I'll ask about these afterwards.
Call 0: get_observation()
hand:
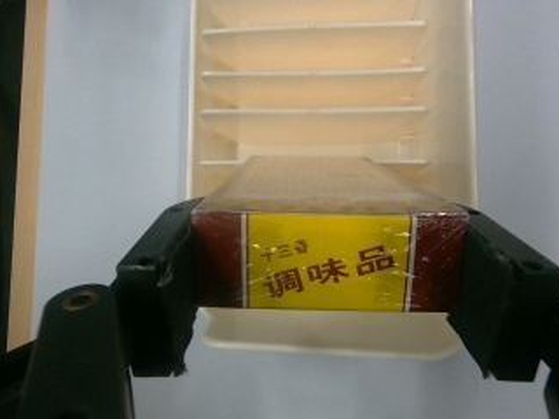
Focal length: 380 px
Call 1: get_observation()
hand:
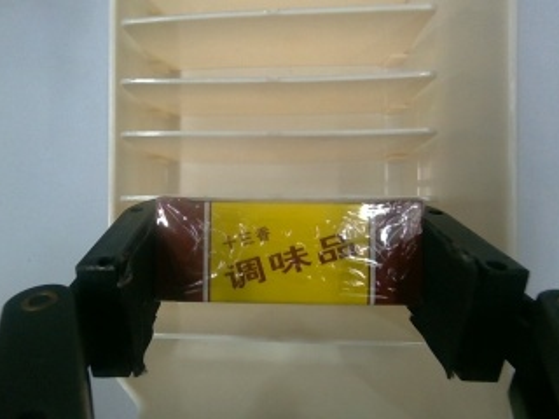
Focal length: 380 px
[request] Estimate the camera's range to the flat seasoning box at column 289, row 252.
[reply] Approx. 74 millimetres.
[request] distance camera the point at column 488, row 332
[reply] Approx. 71 millimetres.
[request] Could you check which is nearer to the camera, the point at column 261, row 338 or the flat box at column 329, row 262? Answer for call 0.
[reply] The flat box at column 329, row 262.
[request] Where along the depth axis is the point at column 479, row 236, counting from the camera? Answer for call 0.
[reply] Approx. 72 millimetres.
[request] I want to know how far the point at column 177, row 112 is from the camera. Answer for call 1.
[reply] Approx. 191 millimetres.
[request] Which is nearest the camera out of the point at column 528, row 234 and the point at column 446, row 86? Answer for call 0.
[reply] The point at column 446, row 86.
